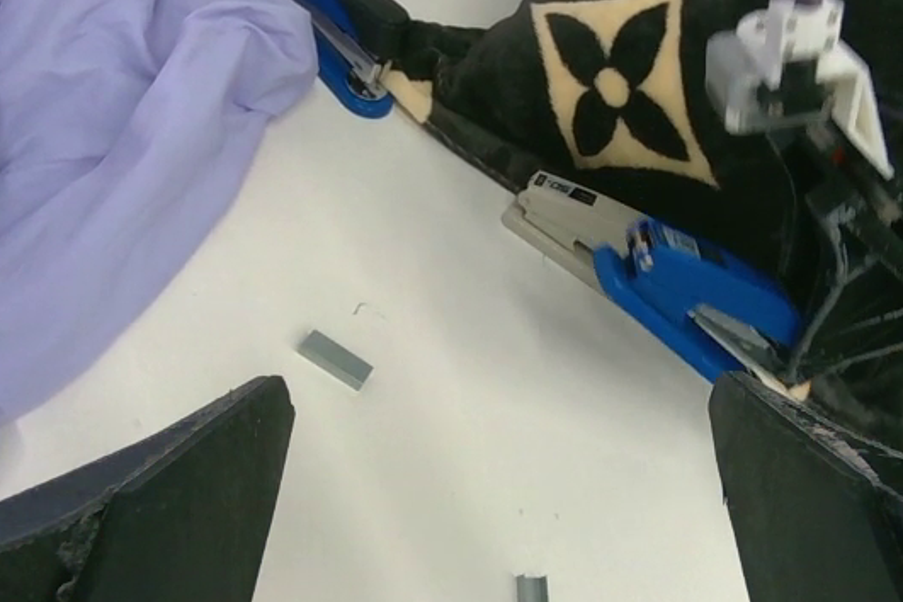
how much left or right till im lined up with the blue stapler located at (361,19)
left: 8.5 cm
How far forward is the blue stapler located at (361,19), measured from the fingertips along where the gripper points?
33.1 cm
